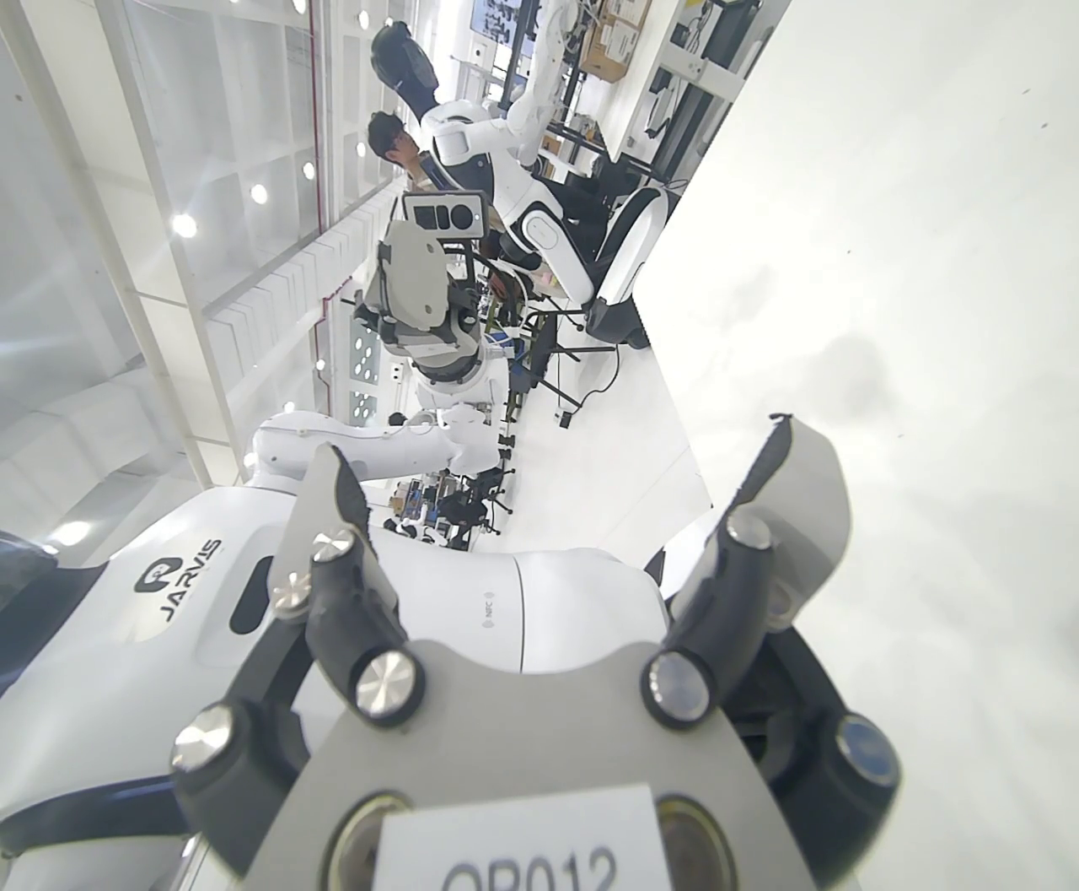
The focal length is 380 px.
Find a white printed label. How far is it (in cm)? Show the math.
Pixel: (597, 839)
Endpoints: (380, 837), (659, 837)
Apparent size = 659 − 380 = 279 px
Actual size ≈ 3.2 cm
Depth = focal length × actual size / apparent size = 380 × 3.2 / 279 = 4.4 cm
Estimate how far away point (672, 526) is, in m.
1.55
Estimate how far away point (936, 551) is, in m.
0.18
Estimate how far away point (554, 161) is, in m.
2.57
